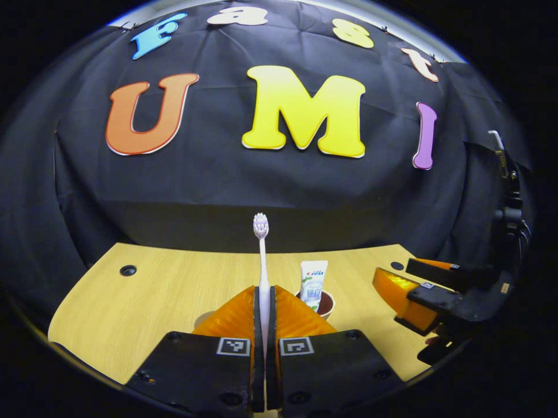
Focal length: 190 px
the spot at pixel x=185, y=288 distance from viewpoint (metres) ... 0.370
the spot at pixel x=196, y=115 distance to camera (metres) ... 0.410
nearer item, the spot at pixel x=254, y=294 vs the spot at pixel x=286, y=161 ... spot at pixel x=254, y=294
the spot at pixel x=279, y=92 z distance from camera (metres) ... 0.414
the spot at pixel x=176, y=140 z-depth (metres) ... 0.422
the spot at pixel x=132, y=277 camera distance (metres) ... 0.346
